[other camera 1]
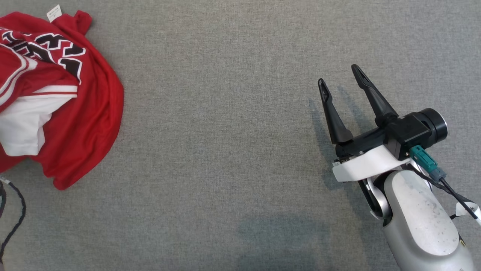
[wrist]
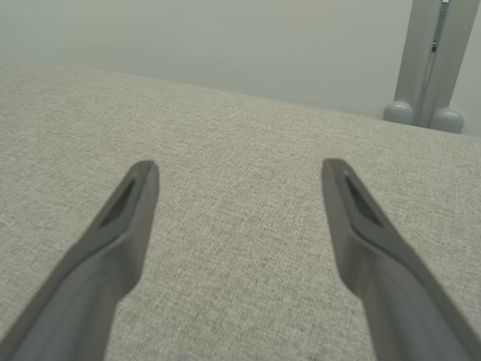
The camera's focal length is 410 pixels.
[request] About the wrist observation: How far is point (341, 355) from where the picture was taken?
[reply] 14.8 cm
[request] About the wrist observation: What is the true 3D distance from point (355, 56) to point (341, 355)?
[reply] 46.9 cm
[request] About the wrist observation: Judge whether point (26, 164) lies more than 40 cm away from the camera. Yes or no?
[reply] no
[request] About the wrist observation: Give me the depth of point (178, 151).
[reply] 25.2 cm
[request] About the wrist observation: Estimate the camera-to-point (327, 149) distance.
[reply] 25.7 cm
